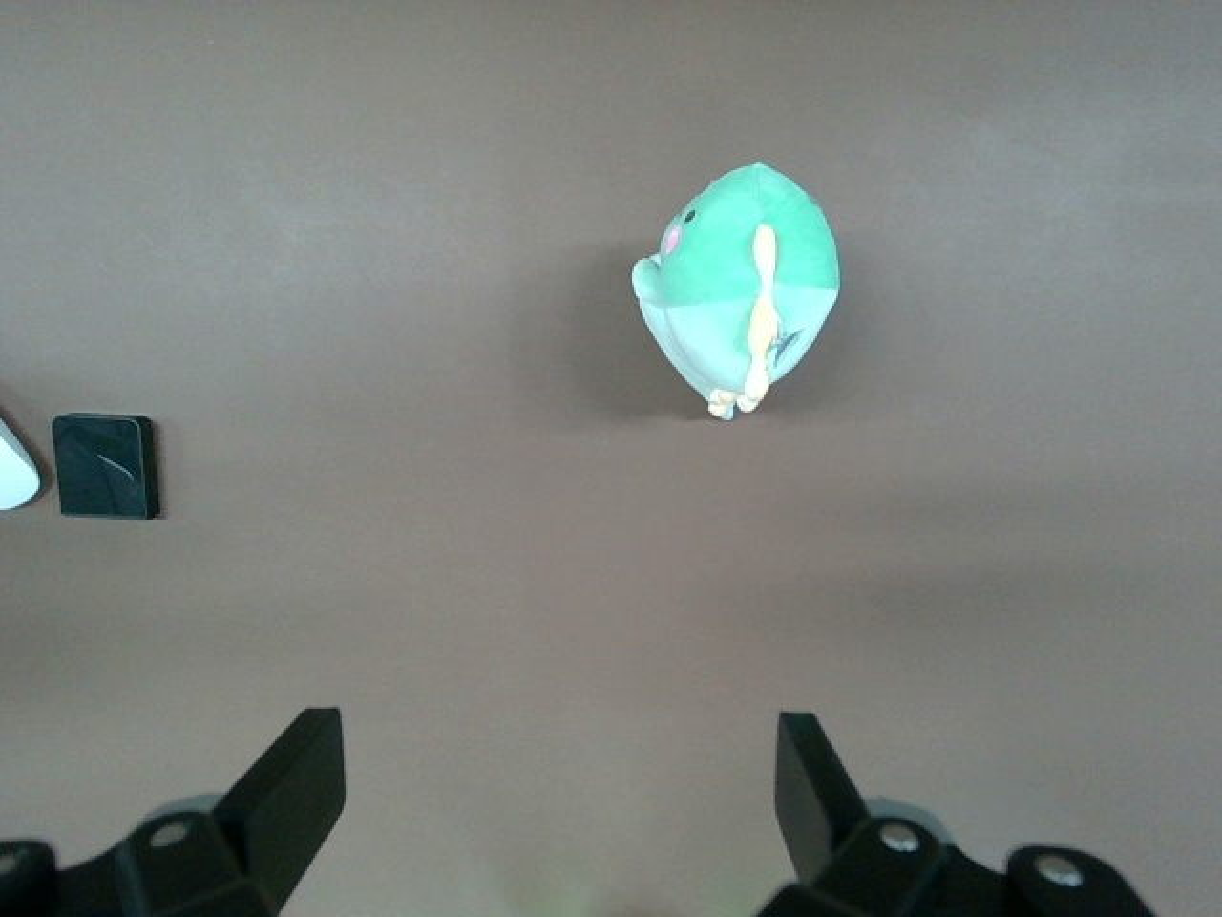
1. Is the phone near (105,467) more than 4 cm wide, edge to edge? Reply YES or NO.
YES.
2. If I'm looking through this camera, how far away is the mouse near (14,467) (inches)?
23.2 in.
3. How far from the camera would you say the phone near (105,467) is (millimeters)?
589 mm.
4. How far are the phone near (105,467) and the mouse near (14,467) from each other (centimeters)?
7.5 cm.
